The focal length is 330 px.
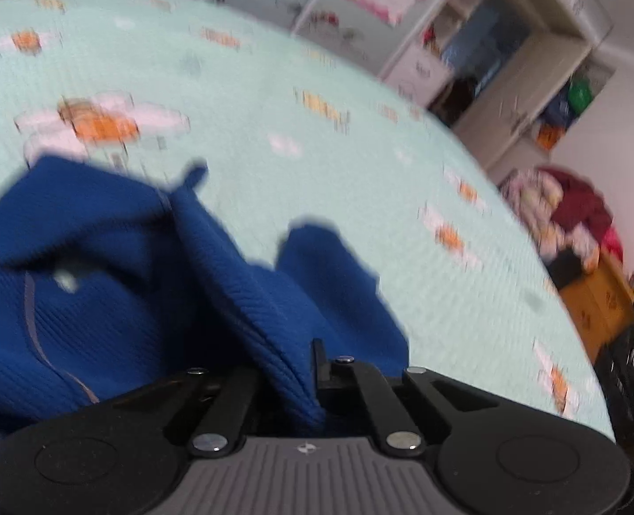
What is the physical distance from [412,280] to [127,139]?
13.35 inches

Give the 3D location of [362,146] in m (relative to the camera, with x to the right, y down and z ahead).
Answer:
(0.085, -0.207, 0.585)

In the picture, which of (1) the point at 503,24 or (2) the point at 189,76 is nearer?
(2) the point at 189,76

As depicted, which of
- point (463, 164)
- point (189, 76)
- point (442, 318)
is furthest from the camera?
point (463, 164)

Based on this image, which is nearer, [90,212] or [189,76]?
[90,212]

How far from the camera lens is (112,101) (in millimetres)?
291

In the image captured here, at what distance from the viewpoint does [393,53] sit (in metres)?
1.924

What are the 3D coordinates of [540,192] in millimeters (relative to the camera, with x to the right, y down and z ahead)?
(1158, -344, 1399)

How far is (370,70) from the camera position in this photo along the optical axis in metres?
2.023

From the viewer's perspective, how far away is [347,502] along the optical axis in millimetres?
46

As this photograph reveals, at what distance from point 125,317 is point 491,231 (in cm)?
78.8

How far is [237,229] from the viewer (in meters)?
0.267

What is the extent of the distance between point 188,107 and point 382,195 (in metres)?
0.298

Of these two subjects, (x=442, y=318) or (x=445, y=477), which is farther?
(x=442, y=318)

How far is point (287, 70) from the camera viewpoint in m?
0.697

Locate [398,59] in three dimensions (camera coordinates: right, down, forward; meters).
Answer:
(0.579, -1.377, 1.953)

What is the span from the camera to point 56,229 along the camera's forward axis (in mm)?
147

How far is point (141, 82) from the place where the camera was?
34.6cm

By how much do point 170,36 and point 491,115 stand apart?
112.49 inches

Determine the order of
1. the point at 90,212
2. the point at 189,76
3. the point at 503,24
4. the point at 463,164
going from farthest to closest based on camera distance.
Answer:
the point at 503,24 → the point at 463,164 → the point at 189,76 → the point at 90,212

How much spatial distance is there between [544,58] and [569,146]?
909 millimetres

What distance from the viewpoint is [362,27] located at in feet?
5.882

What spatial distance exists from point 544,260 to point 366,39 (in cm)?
174.6
